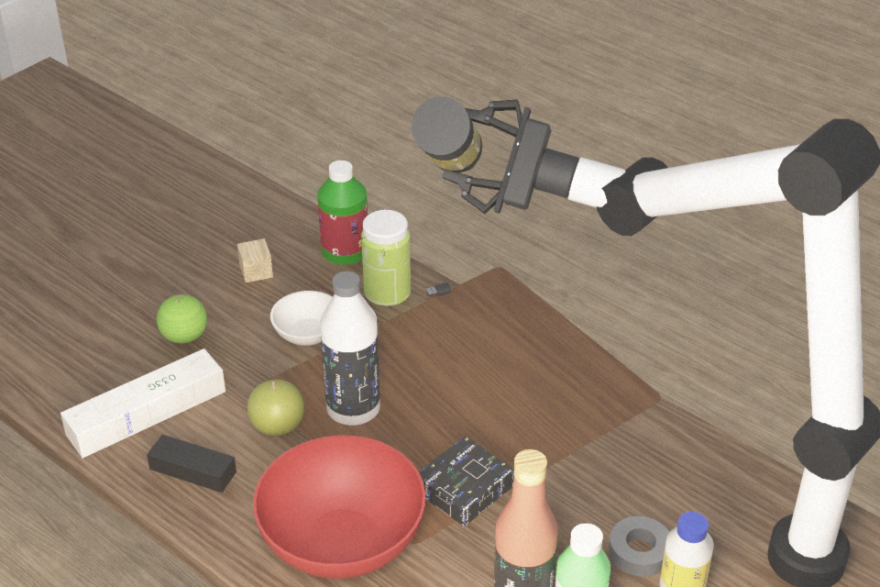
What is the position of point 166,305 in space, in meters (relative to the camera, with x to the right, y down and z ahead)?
(-0.336, 0.015, 1.753)

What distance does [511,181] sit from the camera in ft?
5.039

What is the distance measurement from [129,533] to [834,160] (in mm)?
1831

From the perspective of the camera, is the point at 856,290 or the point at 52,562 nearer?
the point at 856,290

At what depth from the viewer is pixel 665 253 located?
3.314 meters

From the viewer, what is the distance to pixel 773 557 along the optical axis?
150.0 cm

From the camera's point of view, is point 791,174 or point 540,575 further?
point 540,575

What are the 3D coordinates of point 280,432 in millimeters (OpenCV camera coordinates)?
(-182, 159, 1634)

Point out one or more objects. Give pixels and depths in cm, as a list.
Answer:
- bottle (526, 528): 134.6 cm
- jar (386, 258): 177.3 cm

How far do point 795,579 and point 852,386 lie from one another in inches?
10.09

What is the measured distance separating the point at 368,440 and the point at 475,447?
0.126 m

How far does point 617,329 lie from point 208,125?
126.9cm

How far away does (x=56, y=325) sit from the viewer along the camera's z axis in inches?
71.11

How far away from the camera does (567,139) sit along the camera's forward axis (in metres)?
3.666

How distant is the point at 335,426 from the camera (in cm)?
167.1

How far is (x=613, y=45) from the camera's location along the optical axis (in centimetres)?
401.9

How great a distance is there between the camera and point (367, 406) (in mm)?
1660

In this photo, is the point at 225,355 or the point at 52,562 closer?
the point at 225,355
